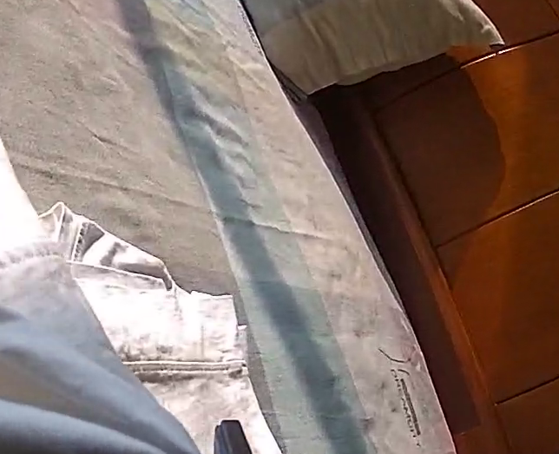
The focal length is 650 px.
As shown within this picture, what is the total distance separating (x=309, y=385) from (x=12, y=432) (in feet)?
1.613

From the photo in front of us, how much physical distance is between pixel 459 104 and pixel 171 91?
1.915 feet

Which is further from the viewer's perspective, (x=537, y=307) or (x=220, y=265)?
(x=537, y=307)

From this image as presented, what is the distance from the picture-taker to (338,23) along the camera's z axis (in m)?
0.938

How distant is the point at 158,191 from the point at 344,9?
55.3 centimetres

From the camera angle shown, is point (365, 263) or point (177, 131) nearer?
point (177, 131)

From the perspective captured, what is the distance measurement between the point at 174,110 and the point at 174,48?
0.106 metres

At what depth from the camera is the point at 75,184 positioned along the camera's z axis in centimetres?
41.3

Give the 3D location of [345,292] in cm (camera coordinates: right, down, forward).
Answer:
(7.9, 7.7, 76.9)

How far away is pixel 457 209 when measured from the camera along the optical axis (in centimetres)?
99.6

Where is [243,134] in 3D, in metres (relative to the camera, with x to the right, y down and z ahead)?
(-0.040, -0.105, 0.733)

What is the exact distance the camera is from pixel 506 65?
1031 mm

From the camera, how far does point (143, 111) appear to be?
1.795ft

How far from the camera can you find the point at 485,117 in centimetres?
101.6

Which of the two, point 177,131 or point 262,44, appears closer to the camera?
point 177,131

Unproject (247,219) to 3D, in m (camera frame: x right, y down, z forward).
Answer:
(-0.031, -0.008, 0.631)

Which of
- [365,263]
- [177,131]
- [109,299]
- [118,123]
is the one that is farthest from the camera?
[365,263]

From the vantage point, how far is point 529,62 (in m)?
1.026

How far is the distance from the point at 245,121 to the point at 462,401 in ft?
1.719

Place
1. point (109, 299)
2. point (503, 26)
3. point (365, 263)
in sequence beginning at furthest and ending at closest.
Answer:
point (503, 26) > point (365, 263) > point (109, 299)

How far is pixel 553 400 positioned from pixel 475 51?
0.572 m

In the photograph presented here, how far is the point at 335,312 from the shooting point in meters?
0.714

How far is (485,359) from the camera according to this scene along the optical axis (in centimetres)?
93.3
